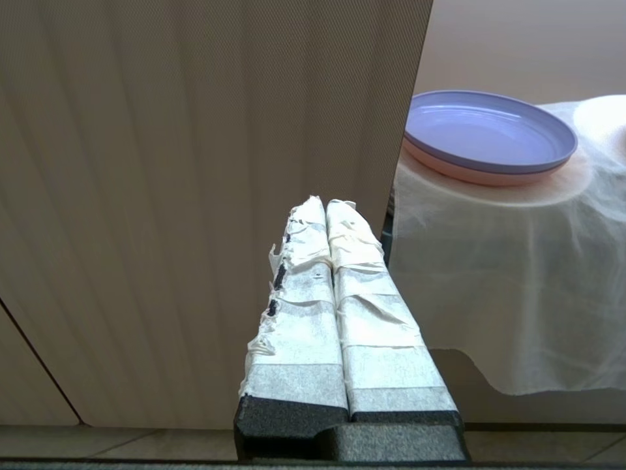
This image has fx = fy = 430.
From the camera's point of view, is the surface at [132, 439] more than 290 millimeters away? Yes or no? yes
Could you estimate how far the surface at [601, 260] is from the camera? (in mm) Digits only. 447
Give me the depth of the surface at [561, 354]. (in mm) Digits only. 501
